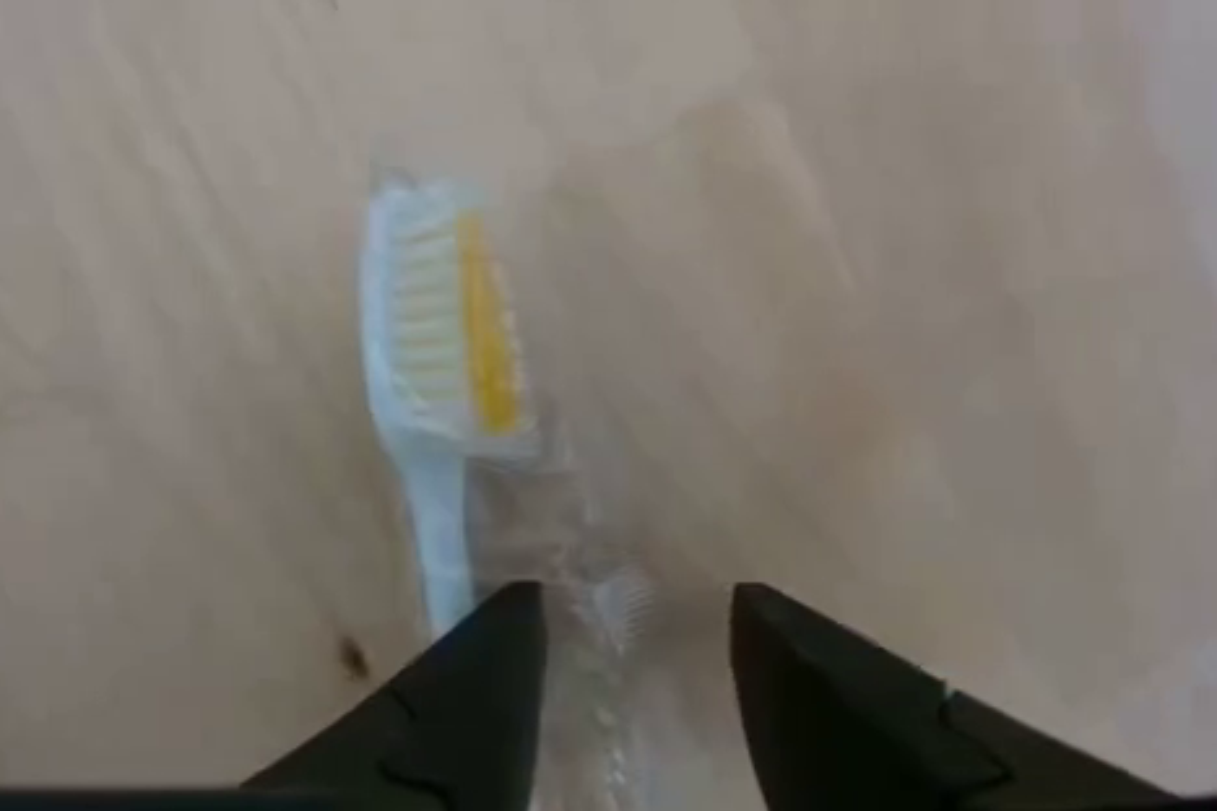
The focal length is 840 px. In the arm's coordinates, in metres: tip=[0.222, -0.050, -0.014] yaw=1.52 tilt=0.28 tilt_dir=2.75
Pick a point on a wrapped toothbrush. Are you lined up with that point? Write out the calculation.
Wrapped toothbrush: pixel (451, 391)
Going straight down, the gripper lands at: (632, 615)
Error right in the picture ≈ -0.023 m
Error up in the picture ≈ 0.029 m
Picture right, in the arm's axes = (cos(yaw), sin(yaw)) = (cos(1.52), sin(1.52)) = (0.051, 0.999)
Picture up, in the arm's axes = (-sin(yaw), cos(yaw)) = (-0.999, 0.051)
Move = error right × picture right + error up × picture up = -0.023 × (0.051, 0.999) + 0.029 × (-0.999, 0.051) = (-0.030, -0.021) m
New position = tip + move = (0.222, -0.050) + (-0.030, -0.021) = (0.192, -0.071) m
Length of the move = √((-0.030)² + (-0.021)²) = 0.037 m
Lined up (within 0.02 m)? 0.037 ≥ 0.02, so no
